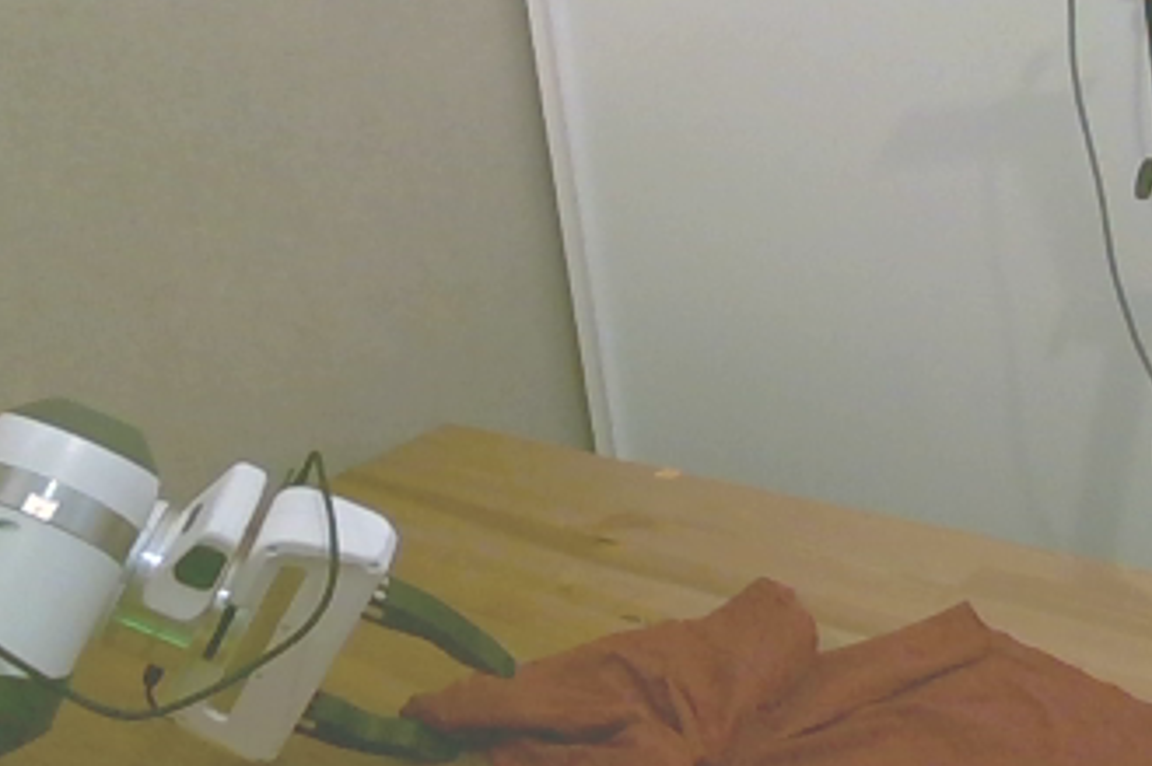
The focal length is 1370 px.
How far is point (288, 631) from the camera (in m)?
0.801
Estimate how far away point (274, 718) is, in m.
0.839
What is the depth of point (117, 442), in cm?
70.5
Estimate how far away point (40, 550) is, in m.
0.668
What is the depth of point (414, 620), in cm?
80.2
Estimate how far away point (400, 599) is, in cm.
80.7
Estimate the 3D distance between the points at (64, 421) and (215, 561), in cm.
11.8
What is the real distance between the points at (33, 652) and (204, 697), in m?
0.195
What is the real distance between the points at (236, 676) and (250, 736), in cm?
4.9
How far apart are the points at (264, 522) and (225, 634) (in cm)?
7.9
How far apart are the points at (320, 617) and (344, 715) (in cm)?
9.2
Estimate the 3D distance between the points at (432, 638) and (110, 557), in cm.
19.7
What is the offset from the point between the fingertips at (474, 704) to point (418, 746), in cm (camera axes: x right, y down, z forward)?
-3.6, 2.8, 0.5
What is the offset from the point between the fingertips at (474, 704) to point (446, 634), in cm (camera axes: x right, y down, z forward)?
-1.1, -5.4, -4.1
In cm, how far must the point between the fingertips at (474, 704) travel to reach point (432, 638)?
7.1
